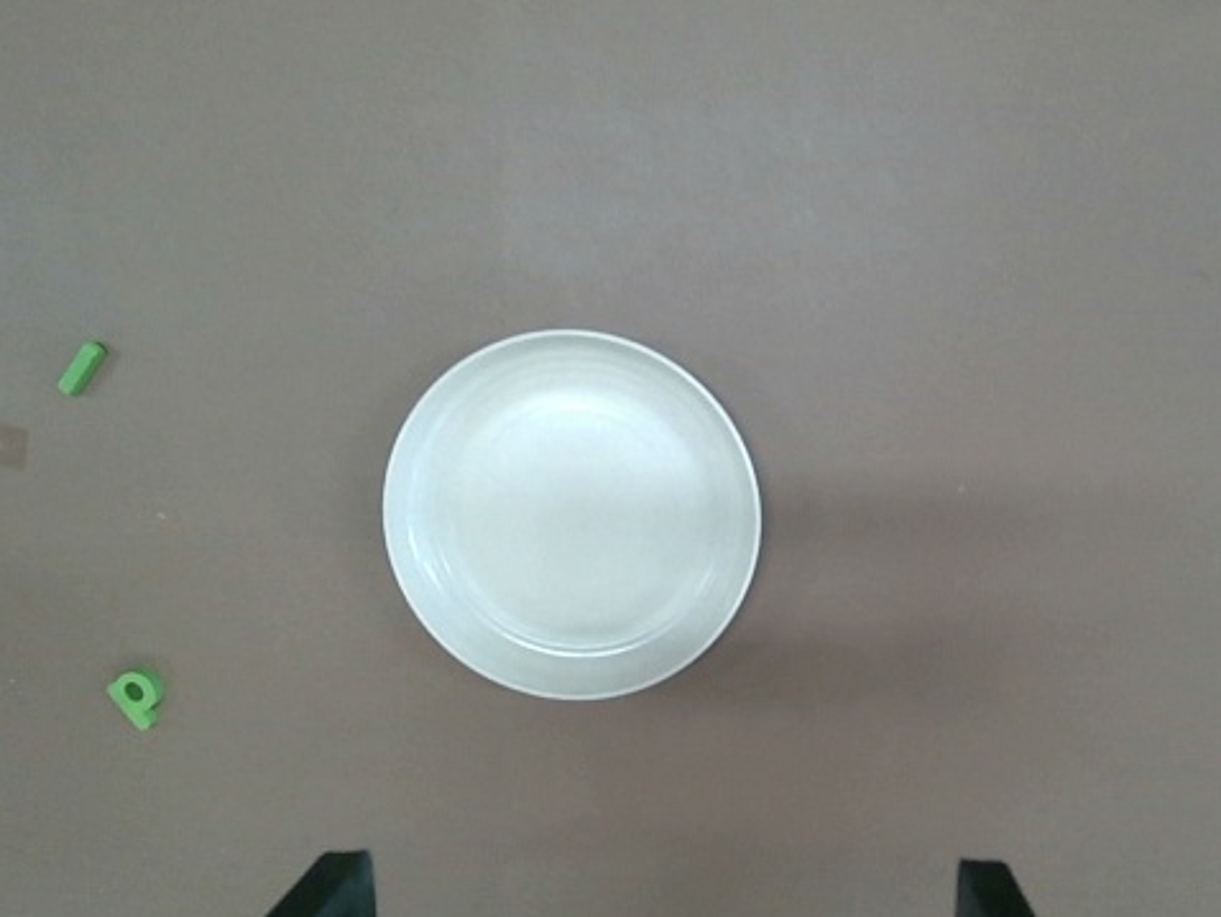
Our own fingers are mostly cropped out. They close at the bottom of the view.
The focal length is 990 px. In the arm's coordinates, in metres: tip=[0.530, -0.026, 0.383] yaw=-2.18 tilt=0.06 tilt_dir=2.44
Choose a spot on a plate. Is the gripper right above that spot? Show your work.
Plate: at (570, 504)
Where the gripper would land: (715, 511)
Error right in the picture ≈ -0.079 m
Error up in the picture ≈ 0.003 m
Picture right, in the arm's axes = (cos(yaw), sin(yaw)) = (cos(-2.18), sin(-2.18)) = (-0.572, -0.820)
Picture up, in the arm's axes = (-sin(yaw), cos(yaw)) = (0.820, -0.572)
Move = error right × picture right + error up × picture up = -0.079 × (-0.572, -0.820) + 0.003 × (0.820, -0.572) = (0.048, 0.063) m
New position = tip + move = (0.530, -0.026) + (0.048, 0.063) = (0.578, 0.037) m
Distance to move = √(0.048² + 0.063²) = 0.079 m
Lined up (within 0.02 m)? 0.079 ≥ 0.02, so no
